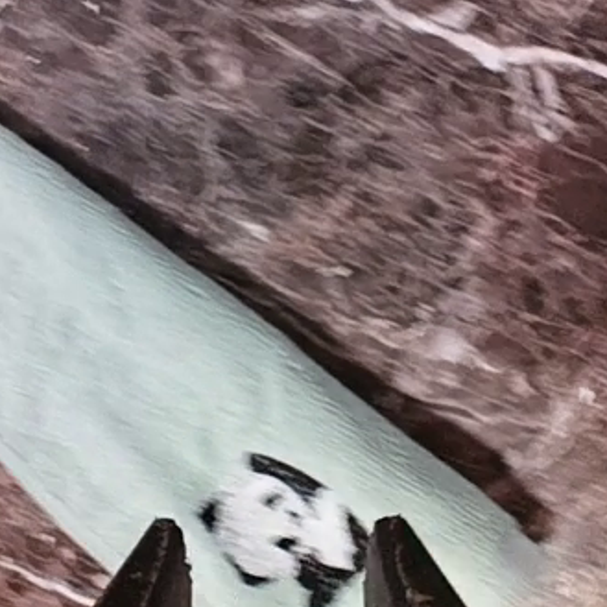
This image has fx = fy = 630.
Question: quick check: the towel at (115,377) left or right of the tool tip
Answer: left

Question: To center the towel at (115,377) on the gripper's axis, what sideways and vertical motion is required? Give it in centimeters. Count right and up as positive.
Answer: -5.8, -5.4

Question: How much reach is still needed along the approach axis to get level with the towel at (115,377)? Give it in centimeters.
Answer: 10.9

